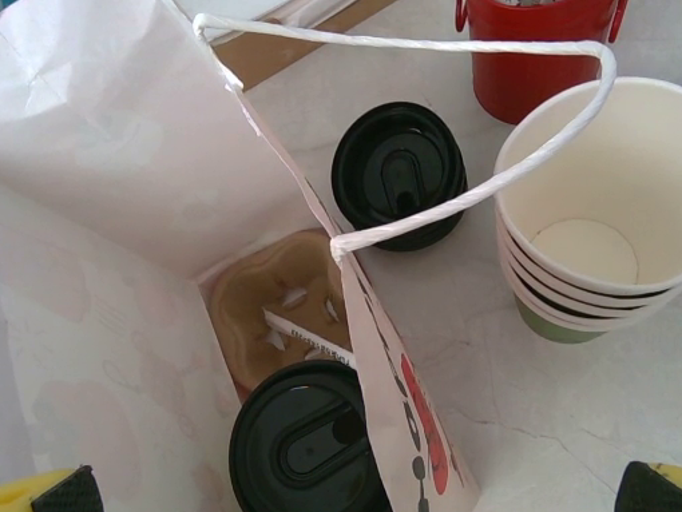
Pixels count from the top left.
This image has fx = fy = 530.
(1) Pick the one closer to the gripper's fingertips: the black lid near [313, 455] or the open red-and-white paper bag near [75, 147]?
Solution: black lid
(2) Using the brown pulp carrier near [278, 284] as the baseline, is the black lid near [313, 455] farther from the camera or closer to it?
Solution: closer
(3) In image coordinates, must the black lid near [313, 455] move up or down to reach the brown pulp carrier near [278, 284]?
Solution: up
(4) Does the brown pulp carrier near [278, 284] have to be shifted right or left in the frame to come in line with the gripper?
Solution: right
